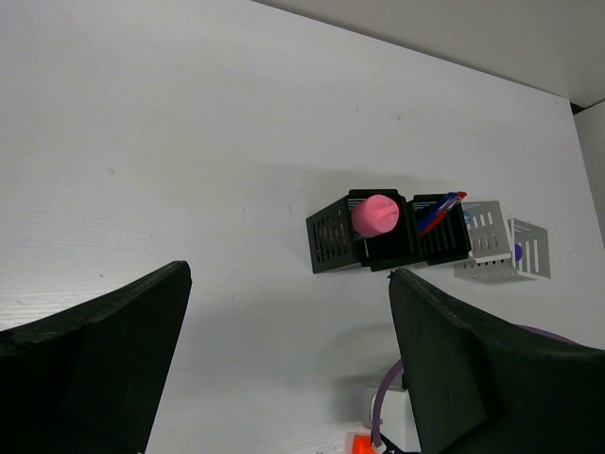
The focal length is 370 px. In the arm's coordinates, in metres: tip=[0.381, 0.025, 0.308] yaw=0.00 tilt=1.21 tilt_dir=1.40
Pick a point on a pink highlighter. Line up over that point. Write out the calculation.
Pink highlighter: at (374, 217)
Going straight down, the gripper lands at: (185, 314)
Gap right in the picture ≈ 0.162 m
Gap up in the picture ≈ 0.097 m
Picture right, in the arm's axes = (cos(yaw), sin(yaw)) = (cos(0.00), sin(0.00)) = (1.000, 0.000)
Picture up, in the arm's axes = (-sin(yaw), cos(yaw)) = (0.000, 1.000)
Move = gap right × picture right + gap up × picture up = 0.162 × (1.000, 0.000) + 0.097 × (0.000, 1.000) = (0.162, 0.097) m
Goal = tip + move = (0.381, 0.025) + (0.162, 0.097) = (0.543, 0.122) m
Length of the move = √(0.162² + 0.097²) = 0.189 m
Lined up already (within 0.02 m)? 0.189 ≥ 0.02, so no
